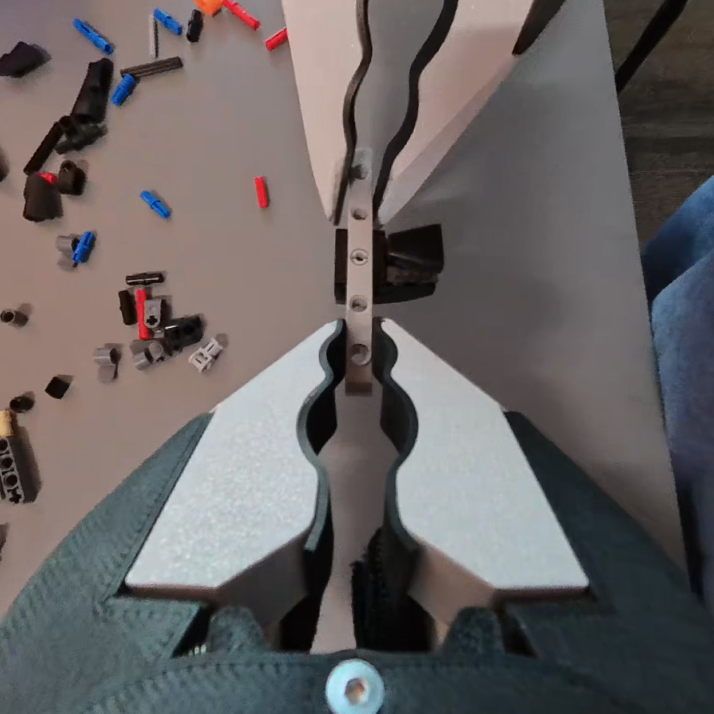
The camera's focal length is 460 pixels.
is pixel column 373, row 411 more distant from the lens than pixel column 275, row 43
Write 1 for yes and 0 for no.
0
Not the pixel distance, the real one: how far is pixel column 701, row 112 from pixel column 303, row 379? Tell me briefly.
Somewhere around 181.5 cm.
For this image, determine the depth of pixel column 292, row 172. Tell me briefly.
It's about 23.7 cm away.
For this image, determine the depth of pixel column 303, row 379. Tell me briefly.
Pixel column 303, row 379 sits about 10.5 cm away.
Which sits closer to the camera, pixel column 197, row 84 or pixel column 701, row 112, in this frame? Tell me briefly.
Pixel column 197, row 84, it seems.
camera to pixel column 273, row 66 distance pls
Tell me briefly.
Estimated at 25.0 cm.
